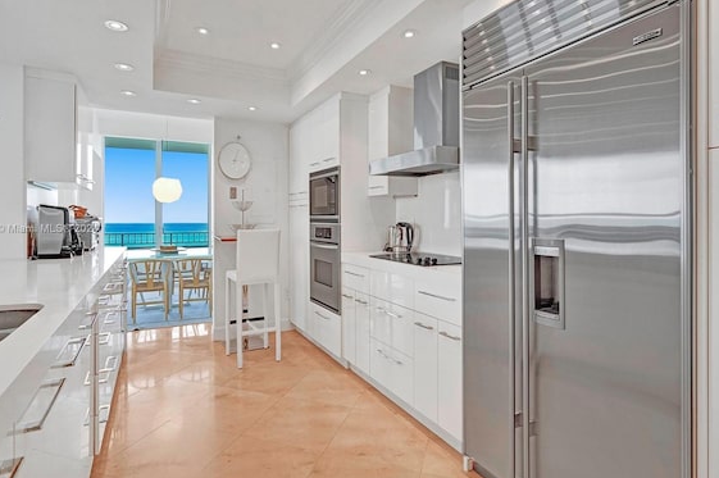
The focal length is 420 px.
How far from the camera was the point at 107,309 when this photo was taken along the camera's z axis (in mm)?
2394

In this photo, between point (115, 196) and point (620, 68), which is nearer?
point (620, 68)

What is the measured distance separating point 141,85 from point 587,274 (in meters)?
3.41

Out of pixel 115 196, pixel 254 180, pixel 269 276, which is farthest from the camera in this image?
pixel 115 196

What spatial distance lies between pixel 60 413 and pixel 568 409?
5.70 ft

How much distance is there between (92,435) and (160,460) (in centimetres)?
38

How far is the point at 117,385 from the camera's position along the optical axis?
3.18 metres

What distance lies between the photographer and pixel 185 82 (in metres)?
3.63

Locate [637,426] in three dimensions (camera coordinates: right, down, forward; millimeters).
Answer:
(905, 609, 1416)

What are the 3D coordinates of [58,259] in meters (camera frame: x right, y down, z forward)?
(-2.11, 0.14, 2.85)

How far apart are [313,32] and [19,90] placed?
2.08 m

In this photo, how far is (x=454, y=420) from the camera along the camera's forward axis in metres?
2.28

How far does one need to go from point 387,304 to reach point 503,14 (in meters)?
1.85

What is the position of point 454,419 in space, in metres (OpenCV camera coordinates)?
(0.50, 0.96, 2.28)

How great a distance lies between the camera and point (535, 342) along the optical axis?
1.77 meters

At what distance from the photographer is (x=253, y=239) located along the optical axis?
3651 millimetres

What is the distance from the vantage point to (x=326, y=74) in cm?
334

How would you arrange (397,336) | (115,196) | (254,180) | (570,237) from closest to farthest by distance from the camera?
1. (570,237)
2. (397,336)
3. (254,180)
4. (115,196)

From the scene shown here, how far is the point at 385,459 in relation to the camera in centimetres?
223

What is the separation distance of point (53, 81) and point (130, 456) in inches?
101

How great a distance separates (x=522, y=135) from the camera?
1.79 m

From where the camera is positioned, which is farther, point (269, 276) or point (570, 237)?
point (269, 276)

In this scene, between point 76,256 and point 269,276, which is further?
point 269,276
